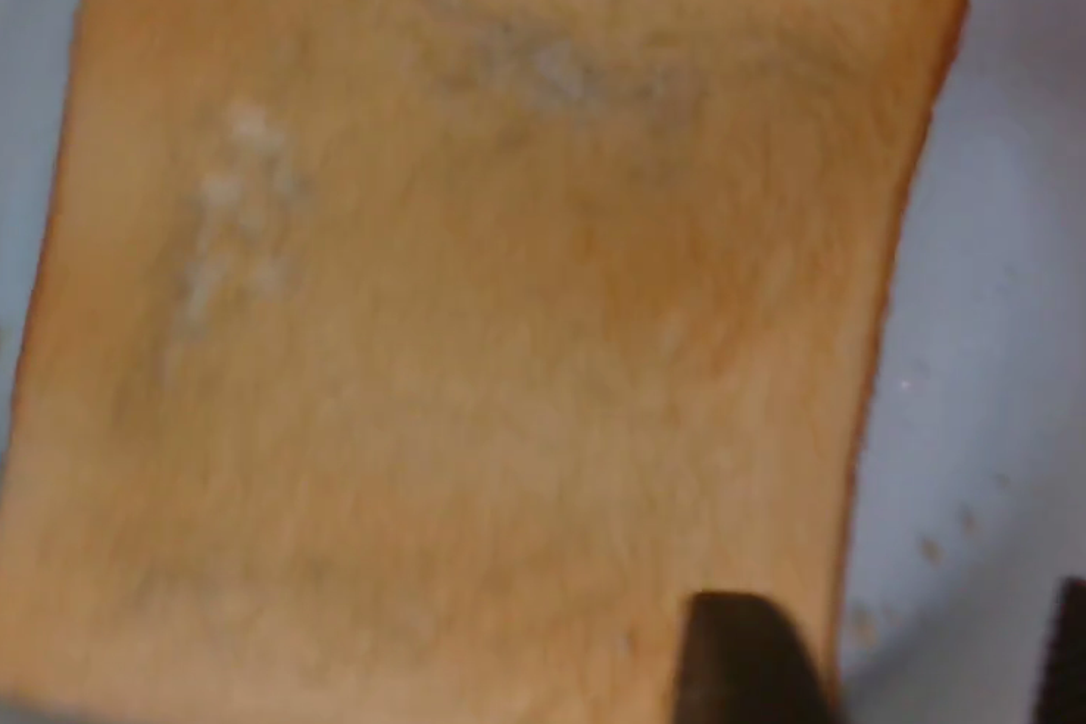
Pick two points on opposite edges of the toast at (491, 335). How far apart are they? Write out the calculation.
Actual span ≈ 11.0 cm
Edges: (41, 257), (867, 401)
Apparent span = sqrt((867 - 41)^2 + (401 - 257)^2) = 838 px
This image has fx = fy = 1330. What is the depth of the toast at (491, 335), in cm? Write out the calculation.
Depth = focal length * actual span / apparent span = 1330 * 11.0 / 838 = 17.5 cm
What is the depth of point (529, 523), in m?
0.163
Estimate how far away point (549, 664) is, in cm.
16.1
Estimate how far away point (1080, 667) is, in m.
0.105
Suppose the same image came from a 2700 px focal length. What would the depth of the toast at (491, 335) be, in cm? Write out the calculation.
Depth = focal length * actual span / apparent span = 2700 * 11.0 / 838 = 35.4 cm
